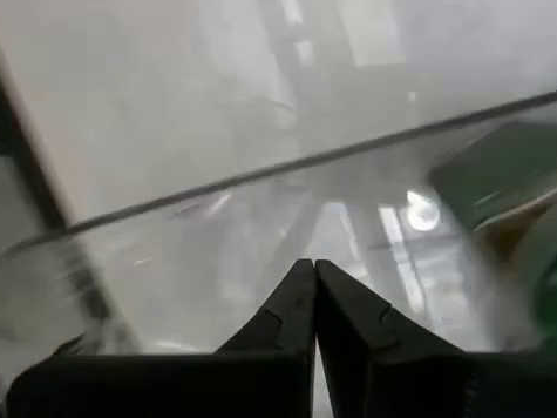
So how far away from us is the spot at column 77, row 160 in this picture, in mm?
209
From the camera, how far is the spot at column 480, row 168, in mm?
156
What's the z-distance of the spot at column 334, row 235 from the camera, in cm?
18.7
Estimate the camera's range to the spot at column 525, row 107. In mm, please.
155
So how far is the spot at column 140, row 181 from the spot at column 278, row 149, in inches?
3.1
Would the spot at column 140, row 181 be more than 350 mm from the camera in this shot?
no
